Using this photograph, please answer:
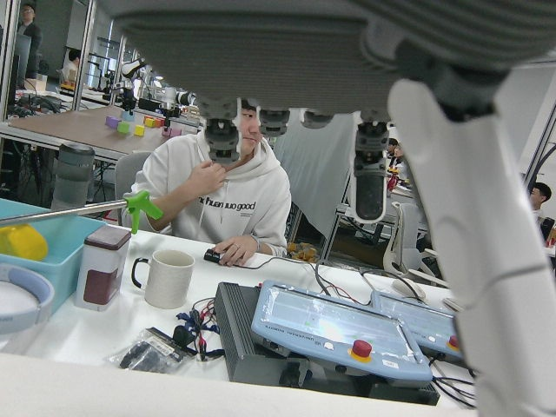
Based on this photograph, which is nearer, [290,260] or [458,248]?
[458,248]

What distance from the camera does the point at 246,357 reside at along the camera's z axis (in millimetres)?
600

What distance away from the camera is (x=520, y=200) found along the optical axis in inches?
2.60

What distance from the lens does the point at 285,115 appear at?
0.17 m

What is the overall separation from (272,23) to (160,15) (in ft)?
0.07

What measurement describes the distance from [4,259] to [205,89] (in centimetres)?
63.0

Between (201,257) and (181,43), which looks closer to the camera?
(181,43)

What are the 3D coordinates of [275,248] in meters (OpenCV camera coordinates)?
(-0.011, 0.124, 1.185)

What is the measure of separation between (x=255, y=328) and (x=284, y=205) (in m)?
0.65

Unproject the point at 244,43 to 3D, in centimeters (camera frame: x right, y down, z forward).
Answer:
(-0.7, -3.1, 7.6)

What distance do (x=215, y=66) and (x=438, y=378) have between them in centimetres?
86.1

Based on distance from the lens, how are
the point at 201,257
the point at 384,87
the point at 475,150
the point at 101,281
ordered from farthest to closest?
1. the point at 201,257
2. the point at 101,281
3. the point at 384,87
4. the point at 475,150

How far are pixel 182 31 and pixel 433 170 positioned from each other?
5.2 cm

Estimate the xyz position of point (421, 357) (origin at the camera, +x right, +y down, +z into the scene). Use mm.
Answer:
(240, 254, 677)

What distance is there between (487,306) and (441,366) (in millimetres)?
881

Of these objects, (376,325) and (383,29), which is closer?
(383,29)

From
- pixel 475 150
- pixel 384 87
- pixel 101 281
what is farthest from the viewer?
pixel 101 281

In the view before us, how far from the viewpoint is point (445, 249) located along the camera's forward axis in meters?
0.07

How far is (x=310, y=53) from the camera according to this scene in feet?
0.26

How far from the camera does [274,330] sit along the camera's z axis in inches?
24.62

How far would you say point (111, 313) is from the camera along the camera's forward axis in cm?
70.3

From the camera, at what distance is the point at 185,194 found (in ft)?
3.56

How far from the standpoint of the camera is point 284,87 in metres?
0.09
